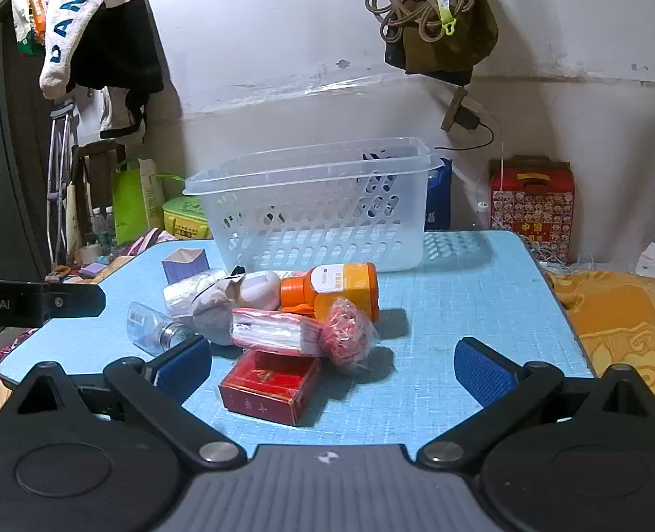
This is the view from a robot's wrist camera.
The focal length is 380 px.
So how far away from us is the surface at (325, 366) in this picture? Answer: about 28.3 centimeters
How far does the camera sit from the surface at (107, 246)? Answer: about 135.5 centimeters
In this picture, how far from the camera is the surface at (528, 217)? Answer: about 98.5 centimeters
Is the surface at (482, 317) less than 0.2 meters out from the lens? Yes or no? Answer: no
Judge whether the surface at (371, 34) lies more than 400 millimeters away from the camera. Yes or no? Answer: yes
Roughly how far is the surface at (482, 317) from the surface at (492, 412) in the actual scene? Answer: about 26.8 centimeters
